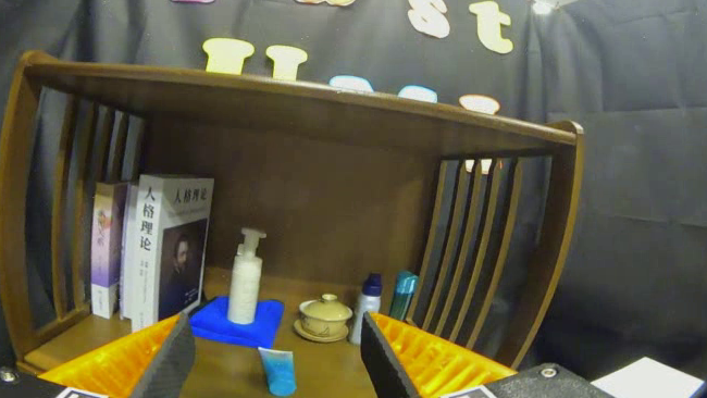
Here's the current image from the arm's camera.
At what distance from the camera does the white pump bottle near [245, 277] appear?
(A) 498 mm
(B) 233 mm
(A) 498 mm

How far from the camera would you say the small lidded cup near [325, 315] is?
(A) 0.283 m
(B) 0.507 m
(B) 0.507 m

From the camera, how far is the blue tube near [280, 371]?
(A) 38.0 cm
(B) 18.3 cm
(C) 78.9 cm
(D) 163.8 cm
(A) 38.0 cm

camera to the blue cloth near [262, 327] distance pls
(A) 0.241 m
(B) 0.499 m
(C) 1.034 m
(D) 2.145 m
(B) 0.499 m

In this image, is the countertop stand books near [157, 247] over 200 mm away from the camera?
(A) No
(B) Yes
(B) Yes

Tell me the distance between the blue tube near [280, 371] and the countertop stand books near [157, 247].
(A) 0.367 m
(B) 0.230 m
(B) 0.230 m

